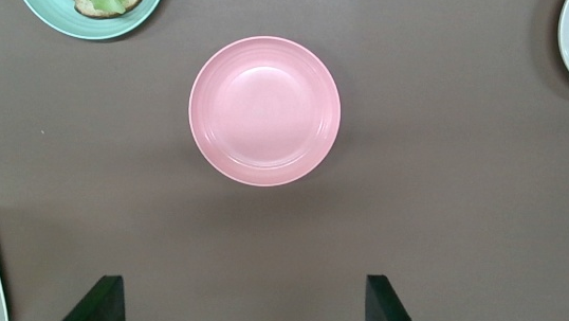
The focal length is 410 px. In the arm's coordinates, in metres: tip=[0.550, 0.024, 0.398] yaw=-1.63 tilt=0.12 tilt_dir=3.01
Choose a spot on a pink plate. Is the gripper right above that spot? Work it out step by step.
Pink plate: at (264, 111)
Where the gripper would land: (266, 114)
Gap right in the picture: about -0.003 m
Gap up in the picture: about 0.004 m
Picture right, in the arm's axes = (cos(yaw), sin(yaw)) = (cos(-1.63), sin(-1.63)) = (-0.059, -0.998)
Picture up, in the arm's axes = (-sin(yaw), cos(yaw)) = (0.998, -0.059)
Move = gap right * picture right + gap up * picture up = -0.003 * (-0.059, -0.998) + 0.004 * (0.998, -0.059) = (0.004, 0.003) m
Target = tip + move = (0.550, 0.024) + (0.004, 0.003) = (0.554, 0.027) m
Distance to move = sqrt(0.004^2 + 0.003^2) = 0.005 m
Lined up (within 0.02 m)? 0.005 < 0.02, so yes
